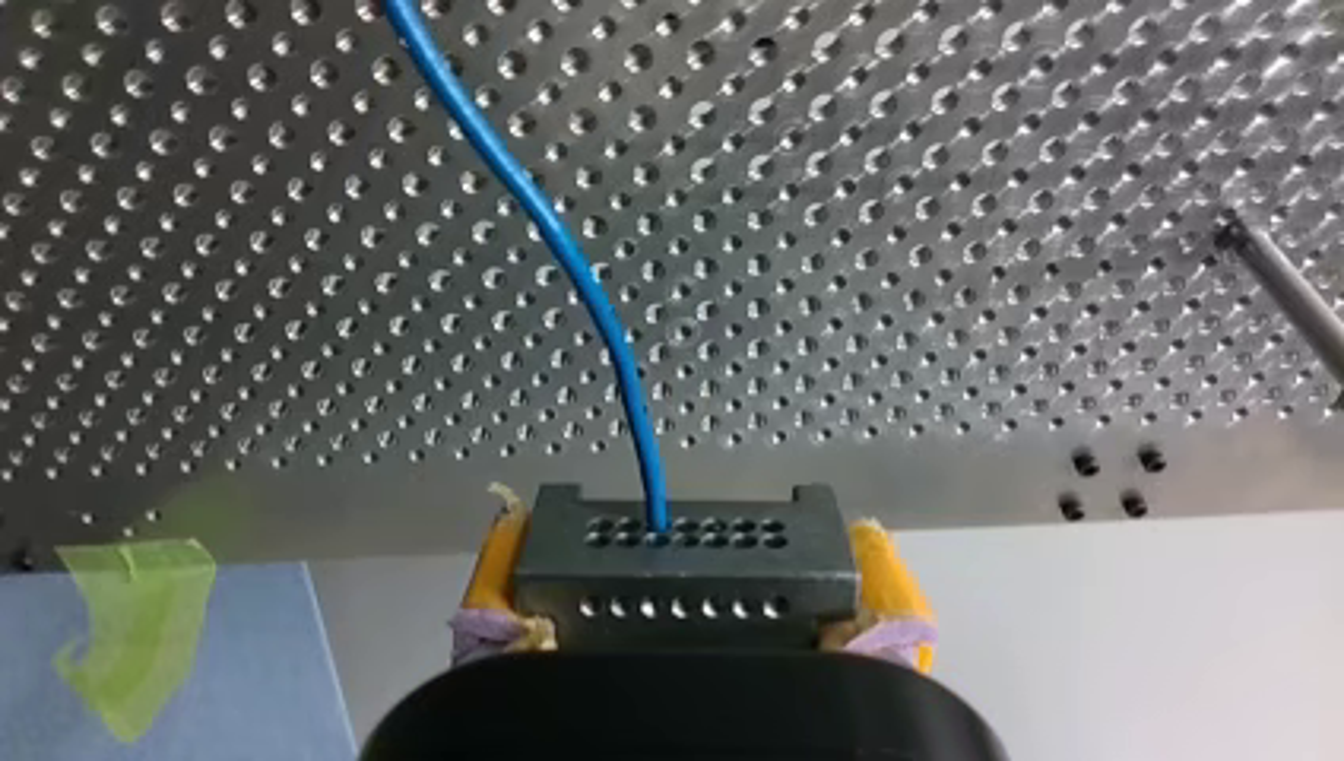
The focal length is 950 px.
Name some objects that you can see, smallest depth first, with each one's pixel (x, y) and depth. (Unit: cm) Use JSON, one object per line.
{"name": "metal rod", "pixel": [1275, 271], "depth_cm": 33.5}
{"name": "green tape", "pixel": [147, 604], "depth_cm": 47.2}
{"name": "blue board", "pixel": [261, 686], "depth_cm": 58.9}

